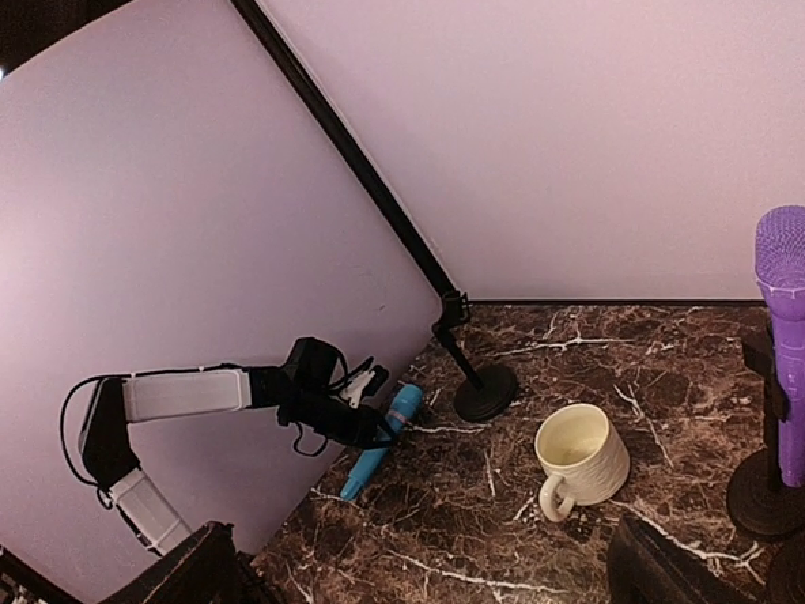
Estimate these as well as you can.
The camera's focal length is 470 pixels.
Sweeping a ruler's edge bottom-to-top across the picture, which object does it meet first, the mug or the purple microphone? the mug
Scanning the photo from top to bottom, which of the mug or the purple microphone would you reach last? the mug
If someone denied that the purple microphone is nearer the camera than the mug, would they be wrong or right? wrong
